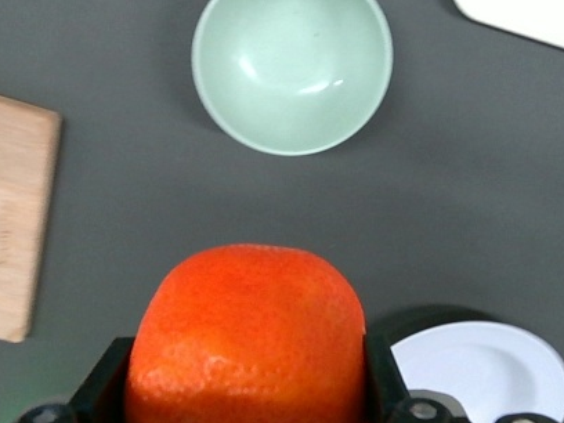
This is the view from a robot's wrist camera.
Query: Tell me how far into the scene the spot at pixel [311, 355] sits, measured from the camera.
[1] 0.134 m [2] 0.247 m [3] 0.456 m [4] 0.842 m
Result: [1] 0.134 m
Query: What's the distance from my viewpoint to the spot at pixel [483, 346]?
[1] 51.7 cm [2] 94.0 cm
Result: [1] 51.7 cm
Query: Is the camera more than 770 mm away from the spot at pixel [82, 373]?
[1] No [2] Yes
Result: [1] No
